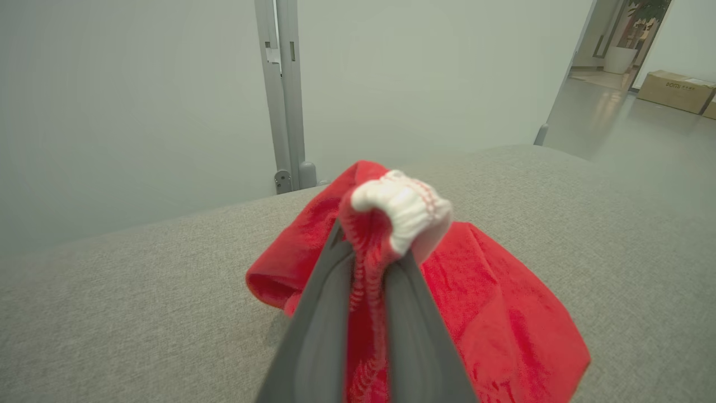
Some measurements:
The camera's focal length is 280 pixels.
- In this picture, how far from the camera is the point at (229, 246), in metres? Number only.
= 0.241
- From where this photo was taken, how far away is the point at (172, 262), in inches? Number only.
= 8.7
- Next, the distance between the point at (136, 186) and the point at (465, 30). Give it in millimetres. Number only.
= 821
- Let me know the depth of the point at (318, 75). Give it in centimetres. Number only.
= 57.5
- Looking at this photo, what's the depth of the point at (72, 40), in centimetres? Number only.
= 36.9
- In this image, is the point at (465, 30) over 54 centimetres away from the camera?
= yes
